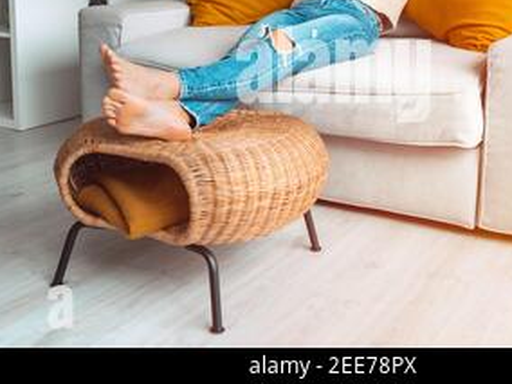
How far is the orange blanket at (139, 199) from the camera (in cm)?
156.0
